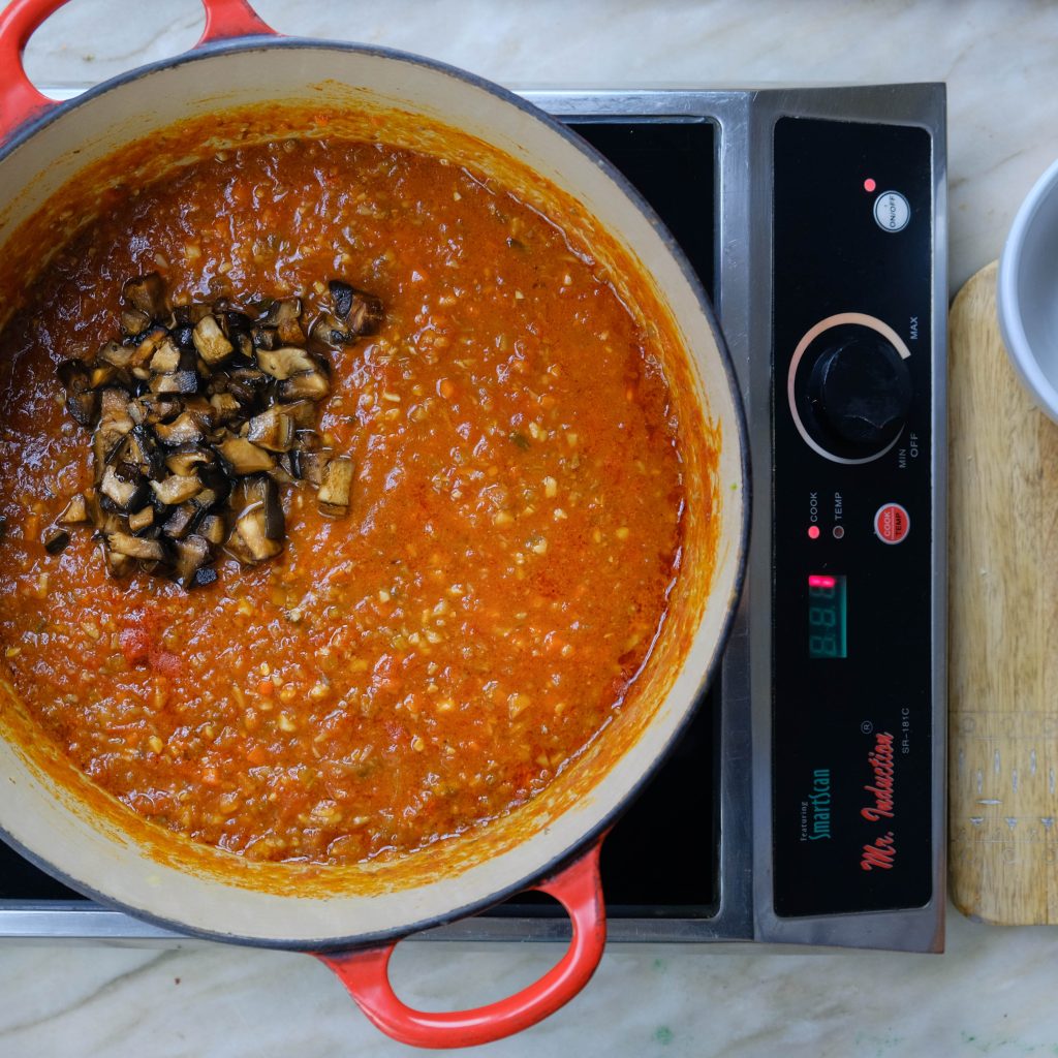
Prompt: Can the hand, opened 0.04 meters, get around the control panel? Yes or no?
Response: No.

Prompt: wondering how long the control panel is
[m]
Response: At its longest, the control panel measures roughly 0.297 meters.

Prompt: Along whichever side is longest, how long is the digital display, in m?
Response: Along its longest axis, the digital display measures 0.032 meters.

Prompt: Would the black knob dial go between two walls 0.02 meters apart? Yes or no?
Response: No.

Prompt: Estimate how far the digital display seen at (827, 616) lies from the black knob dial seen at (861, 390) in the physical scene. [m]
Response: The black knob dial seen at (861, 390) and the digital display seen at (827, 616) are 0.087 meters apart.

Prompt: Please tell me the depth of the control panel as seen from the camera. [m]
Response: From the lens, the control panel is about 0.592 meters away.

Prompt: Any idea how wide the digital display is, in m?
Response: In reality, the digital display is 0.014 meters wide.

